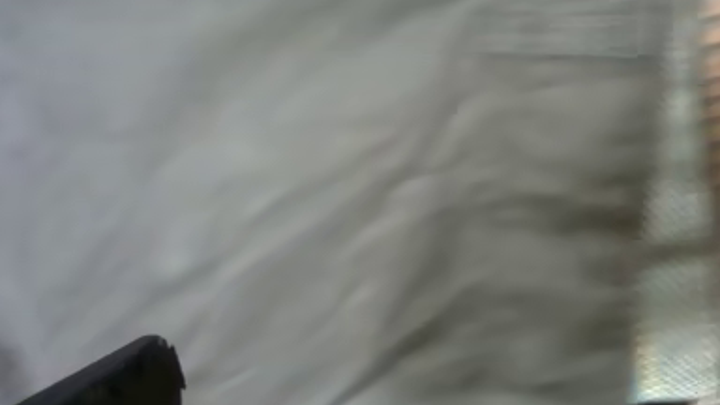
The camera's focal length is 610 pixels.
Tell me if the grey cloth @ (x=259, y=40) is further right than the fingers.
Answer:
nope
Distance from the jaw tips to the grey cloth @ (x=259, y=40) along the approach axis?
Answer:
15.0 centimeters more.
